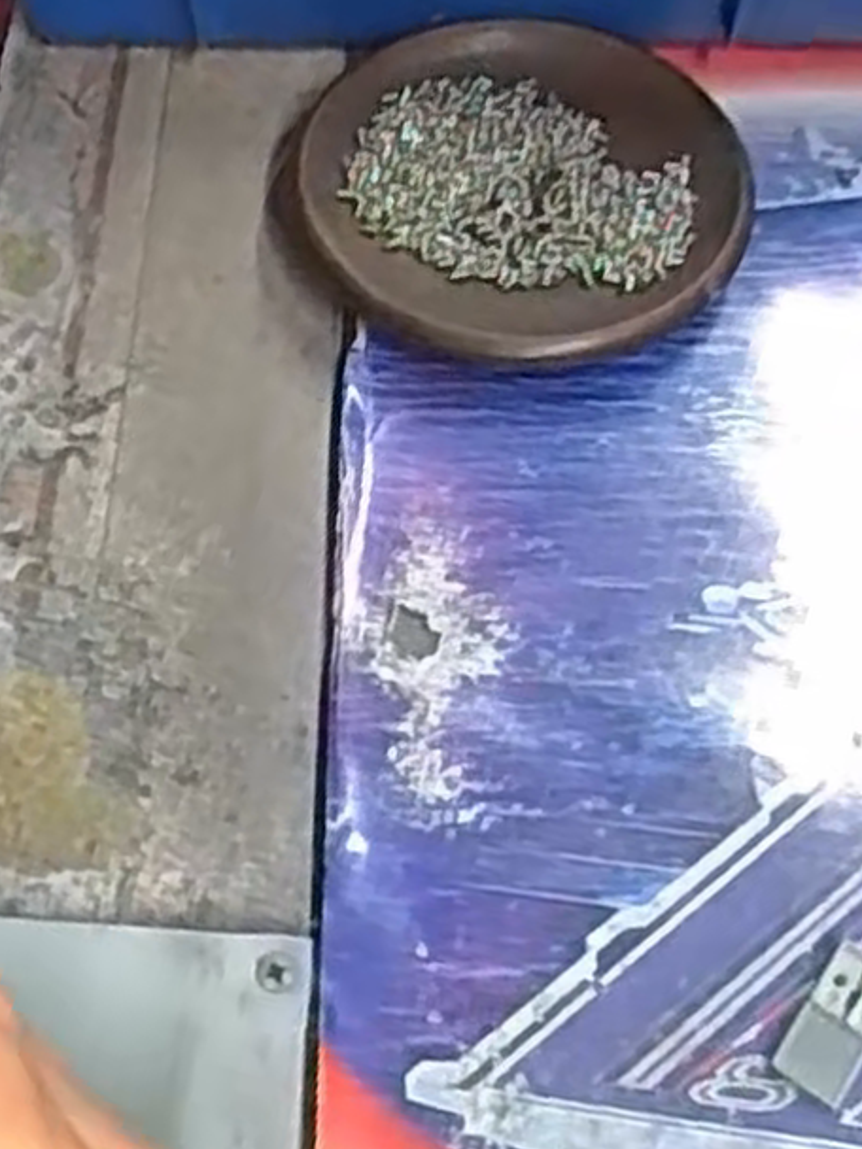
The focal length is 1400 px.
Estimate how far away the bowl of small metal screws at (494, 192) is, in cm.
35.8
